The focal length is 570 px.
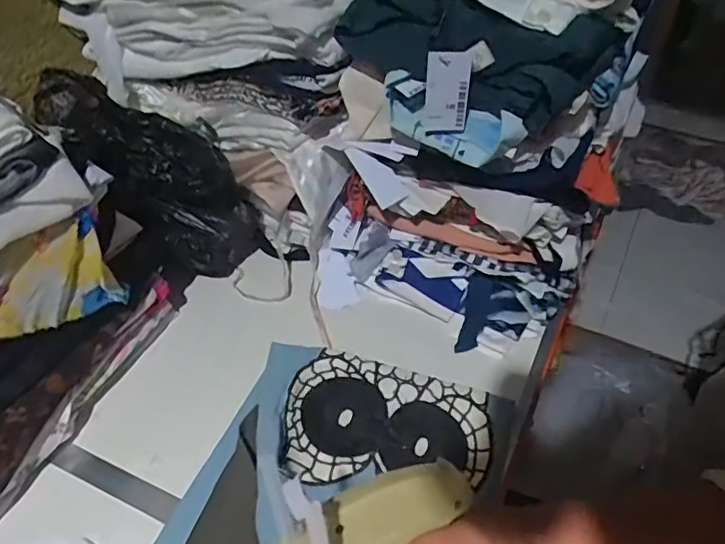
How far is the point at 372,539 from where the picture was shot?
0.963ft

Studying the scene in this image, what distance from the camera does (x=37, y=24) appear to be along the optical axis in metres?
0.656

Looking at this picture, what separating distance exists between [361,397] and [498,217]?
22.0 centimetres

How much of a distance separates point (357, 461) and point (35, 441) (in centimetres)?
26.7

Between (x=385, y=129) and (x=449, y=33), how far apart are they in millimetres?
122

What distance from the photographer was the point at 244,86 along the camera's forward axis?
0.603 m

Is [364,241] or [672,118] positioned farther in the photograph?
[672,118]

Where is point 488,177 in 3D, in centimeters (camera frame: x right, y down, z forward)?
(11.9, -8.9, 52.9)

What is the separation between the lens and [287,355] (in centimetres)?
54.7

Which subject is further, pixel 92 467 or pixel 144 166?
pixel 144 166

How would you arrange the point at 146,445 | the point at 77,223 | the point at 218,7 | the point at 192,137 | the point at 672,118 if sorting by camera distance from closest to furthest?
the point at 77,223 → the point at 146,445 → the point at 218,7 → the point at 192,137 → the point at 672,118

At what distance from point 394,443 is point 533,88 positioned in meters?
0.313

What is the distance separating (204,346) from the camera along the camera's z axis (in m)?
0.613

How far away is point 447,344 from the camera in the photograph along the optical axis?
1.905ft

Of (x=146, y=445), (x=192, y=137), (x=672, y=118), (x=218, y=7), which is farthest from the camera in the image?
(x=672, y=118)

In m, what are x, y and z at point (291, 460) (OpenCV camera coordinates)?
(-0.056, 0.149, 0.456)

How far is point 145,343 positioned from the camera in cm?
59.5

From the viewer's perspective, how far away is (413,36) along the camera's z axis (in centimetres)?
50.4

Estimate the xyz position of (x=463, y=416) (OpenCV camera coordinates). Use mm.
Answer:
(90, 127, 496)

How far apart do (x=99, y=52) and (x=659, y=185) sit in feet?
6.209

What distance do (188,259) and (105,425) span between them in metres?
0.189

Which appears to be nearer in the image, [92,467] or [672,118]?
[92,467]

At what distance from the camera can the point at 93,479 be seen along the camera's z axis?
49.8cm
